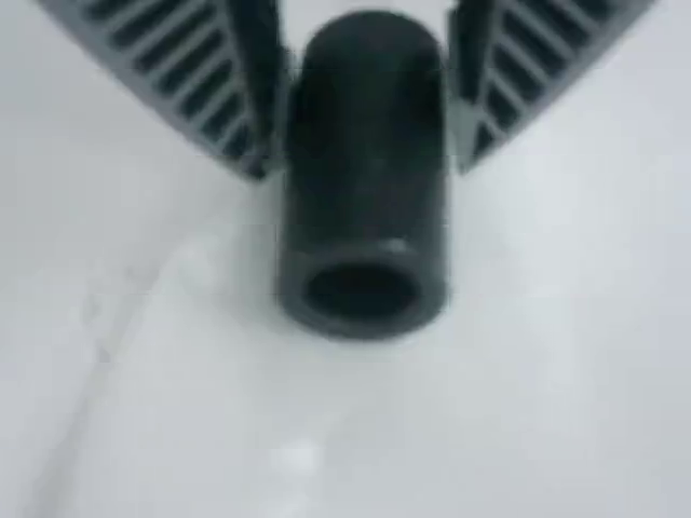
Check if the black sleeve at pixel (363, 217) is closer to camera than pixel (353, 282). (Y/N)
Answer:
Y.
